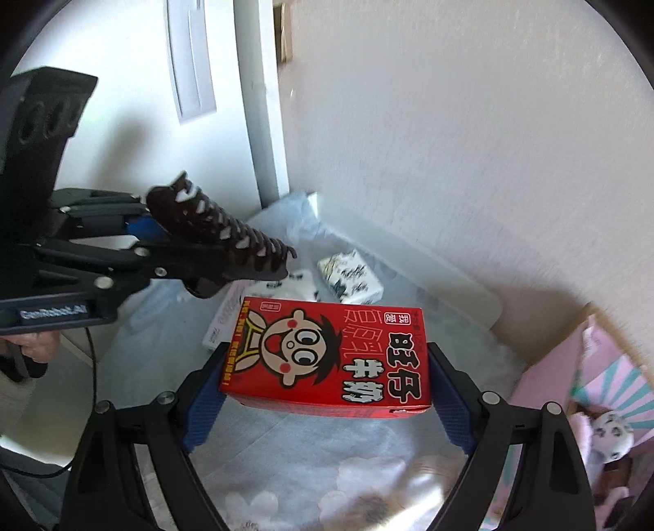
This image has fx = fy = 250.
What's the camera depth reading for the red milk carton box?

Around 0.093 meters.

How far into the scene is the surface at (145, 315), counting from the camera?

About 0.239 meters.

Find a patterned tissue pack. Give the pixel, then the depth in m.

(352, 278), 0.240 meters

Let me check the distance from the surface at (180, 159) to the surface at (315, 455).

~0.325 meters

